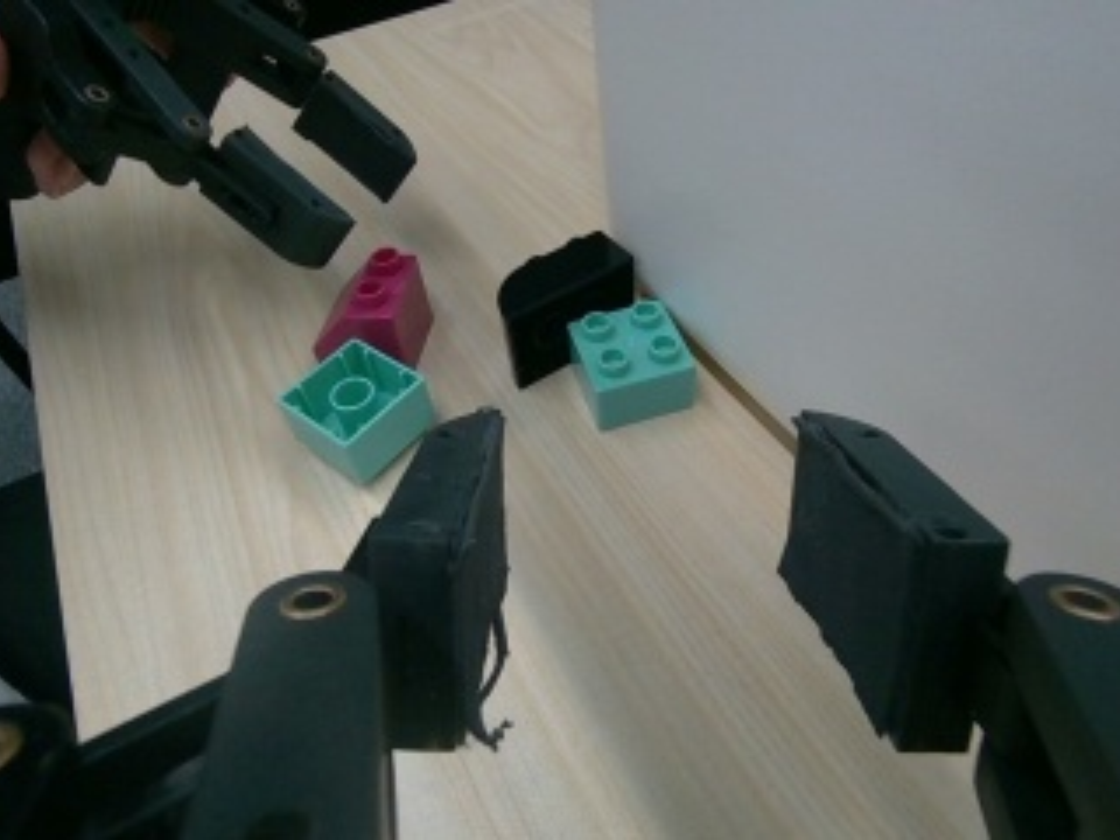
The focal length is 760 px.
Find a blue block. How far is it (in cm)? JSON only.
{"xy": [631, 358], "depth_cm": 22.9}
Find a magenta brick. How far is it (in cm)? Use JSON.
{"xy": [379, 316], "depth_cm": 23.4}
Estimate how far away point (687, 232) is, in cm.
21.2
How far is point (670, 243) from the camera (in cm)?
22.5
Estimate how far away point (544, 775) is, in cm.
17.2
